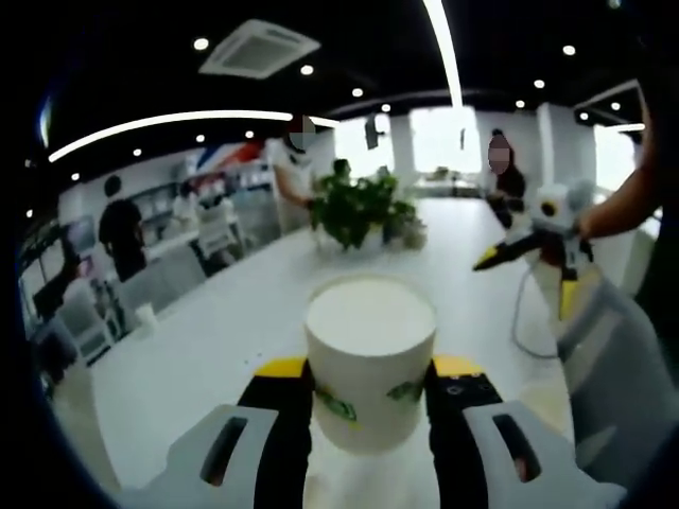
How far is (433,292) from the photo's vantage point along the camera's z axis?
581 millimetres

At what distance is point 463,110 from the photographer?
12.211 ft

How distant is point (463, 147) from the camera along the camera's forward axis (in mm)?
2542

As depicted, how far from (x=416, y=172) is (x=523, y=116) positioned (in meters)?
2.940

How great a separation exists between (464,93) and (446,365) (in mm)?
4962

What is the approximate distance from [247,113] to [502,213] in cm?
455.9

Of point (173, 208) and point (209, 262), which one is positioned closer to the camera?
point (209, 262)

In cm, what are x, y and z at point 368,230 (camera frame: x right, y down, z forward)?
(1.9, -10.7, 78.8)

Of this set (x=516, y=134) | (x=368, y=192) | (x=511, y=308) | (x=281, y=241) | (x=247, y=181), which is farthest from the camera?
(x=247, y=181)

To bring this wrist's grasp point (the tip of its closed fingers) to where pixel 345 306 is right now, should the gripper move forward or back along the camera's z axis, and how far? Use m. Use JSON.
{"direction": "back", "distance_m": 0.027}

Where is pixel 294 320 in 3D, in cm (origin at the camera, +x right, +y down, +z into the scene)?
(-17.5, 15.2, 54.2)

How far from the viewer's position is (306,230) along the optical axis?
1382 mm

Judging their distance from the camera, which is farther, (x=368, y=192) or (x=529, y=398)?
(x=368, y=192)

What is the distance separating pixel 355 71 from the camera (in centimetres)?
284.0

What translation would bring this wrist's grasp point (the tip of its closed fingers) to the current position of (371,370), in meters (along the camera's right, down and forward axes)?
(0.006, -0.010, -0.048)

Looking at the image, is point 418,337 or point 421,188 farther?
point 421,188

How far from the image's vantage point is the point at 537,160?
11.044 feet

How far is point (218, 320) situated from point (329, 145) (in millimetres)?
5811

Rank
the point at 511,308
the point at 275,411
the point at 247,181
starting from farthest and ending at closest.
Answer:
1. the point at 247,181
2. the point at 511,308
3. the point at 275,411

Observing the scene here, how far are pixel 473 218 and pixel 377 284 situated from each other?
127.5 cm

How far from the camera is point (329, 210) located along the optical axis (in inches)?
30.34

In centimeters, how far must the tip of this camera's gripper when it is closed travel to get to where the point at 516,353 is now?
38.2

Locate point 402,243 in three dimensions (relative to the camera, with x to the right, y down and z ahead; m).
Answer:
(0.155, -0.070, 0.877)

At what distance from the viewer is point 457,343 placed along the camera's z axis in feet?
1.312

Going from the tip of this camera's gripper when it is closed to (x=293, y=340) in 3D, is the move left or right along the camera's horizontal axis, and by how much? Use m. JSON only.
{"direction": "left", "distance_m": 0.156}

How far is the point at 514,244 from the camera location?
11.57 inches

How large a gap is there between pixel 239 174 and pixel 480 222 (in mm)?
5230
